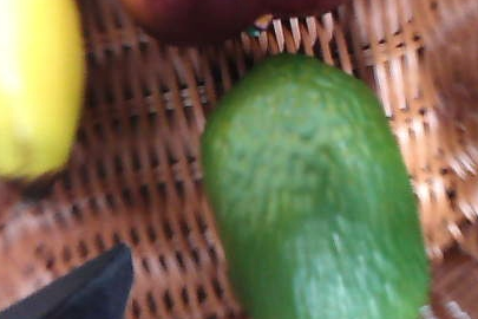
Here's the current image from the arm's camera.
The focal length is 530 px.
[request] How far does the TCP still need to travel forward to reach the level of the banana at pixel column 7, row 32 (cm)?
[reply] 1.8 centimetres
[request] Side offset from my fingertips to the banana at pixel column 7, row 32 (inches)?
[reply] 2.8 inches to the left
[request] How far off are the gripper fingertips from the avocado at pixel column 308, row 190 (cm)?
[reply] 1.7 centimetres
